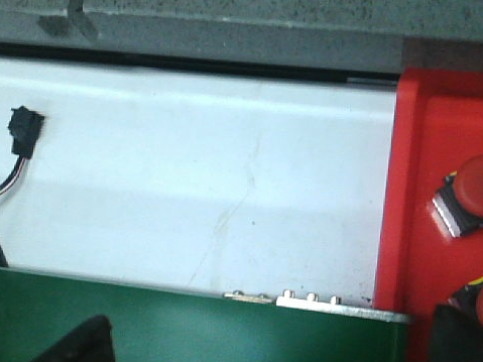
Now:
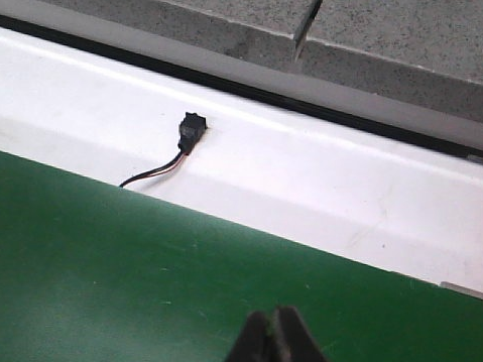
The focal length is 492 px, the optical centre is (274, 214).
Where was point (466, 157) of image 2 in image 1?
[345, 81]
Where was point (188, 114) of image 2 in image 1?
[14, 110]
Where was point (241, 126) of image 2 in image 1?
[81, 106]
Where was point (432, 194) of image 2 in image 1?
[303, 144]
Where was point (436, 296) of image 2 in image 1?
[273, 322]
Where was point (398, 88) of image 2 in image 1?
[219, 40]
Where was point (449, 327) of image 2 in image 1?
[287, 354]
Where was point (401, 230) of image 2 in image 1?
[272, 200]
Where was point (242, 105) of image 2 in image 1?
[77, 76]
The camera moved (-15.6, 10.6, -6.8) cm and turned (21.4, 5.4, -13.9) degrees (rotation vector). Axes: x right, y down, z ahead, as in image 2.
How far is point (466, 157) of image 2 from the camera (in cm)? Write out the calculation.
Match in image 1: (345, 81)
Lens distortion: small
Without the rotation = (345, 81) rotated by (-21.4, -5.4, 13.9) degrees = (304, 281)
Disparity in x = 304 - 466 = -162 px
Pixels from centre = 304 - 274 = 30 px
Depth = (focal length * move right - pixels from centre * move ahead) / disparity = (492 * (-15.6) - 30 * (-6.8)) / (-162) = (-7675.2 - (-204)) / (-162) = -7471.2 / (-162) = 46.1 cm
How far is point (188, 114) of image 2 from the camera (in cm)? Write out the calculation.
Match in image 1: (14, 110)
Lens distortion: small
Without the rotation = (14, 110) rotated by (-21.4, -5.4, 13.9) degrees = (-27, 227)
Disparity in x = -27 - 188 = -215 px
Pixels from centre = -27 - 274 = -301 px
Depth = (focal length * move right - pixels from centre * move ahead) / disparity = (492 * (-15.6) - (-301) * (-6.8)) / (-215) = (-7675.2 - 2046.8) / (-215) = -9722 / (-215) = 45.2 cm
